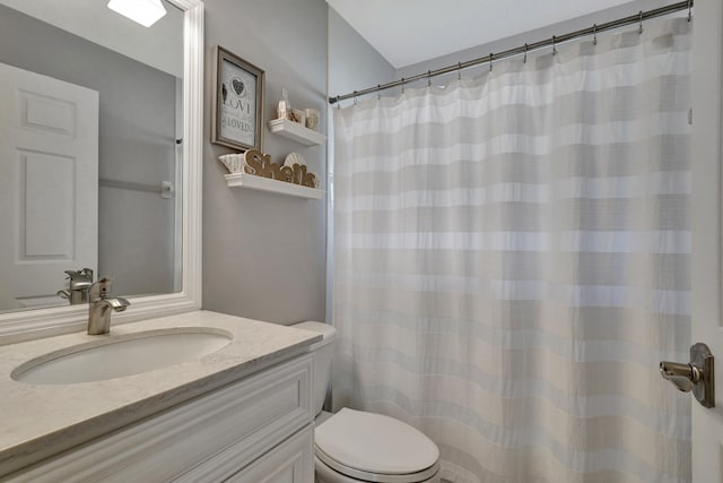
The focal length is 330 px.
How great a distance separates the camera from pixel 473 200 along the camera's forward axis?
151cm

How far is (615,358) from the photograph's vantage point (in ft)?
4.07

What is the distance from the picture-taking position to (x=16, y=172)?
2.74 ft

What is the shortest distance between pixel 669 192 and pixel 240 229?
5.13 feet

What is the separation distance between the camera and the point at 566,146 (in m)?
1.28

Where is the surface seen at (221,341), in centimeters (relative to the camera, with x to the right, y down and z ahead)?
(-39, 28, 94)

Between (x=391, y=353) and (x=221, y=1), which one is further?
(x=391, y=353)

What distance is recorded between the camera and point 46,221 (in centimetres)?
89

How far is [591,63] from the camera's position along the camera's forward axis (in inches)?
49.8

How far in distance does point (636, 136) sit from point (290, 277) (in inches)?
59.0

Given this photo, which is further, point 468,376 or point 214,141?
point 468,376

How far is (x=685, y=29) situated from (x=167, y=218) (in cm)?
185

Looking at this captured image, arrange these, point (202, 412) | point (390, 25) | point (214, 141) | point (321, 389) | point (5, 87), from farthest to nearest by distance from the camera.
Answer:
point (390, 25), point (321, 389), point (214, 141), point (5, 87), point (202, 412)

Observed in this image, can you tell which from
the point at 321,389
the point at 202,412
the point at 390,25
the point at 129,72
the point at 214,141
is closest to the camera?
the point at 202,412

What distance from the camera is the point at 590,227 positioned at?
49.5 inches

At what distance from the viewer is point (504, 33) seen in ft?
6.64

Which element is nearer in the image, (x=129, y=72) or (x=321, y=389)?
(x=129, y=72)

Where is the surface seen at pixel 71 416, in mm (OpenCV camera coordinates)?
(-407, 246, 469)

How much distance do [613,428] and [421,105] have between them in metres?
1.55

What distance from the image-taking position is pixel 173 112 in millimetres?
1151

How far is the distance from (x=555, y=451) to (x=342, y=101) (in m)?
1.99

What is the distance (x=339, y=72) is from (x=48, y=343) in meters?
1.80

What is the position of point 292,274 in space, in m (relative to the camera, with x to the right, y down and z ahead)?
(-0.34, 0.16, 1.64)
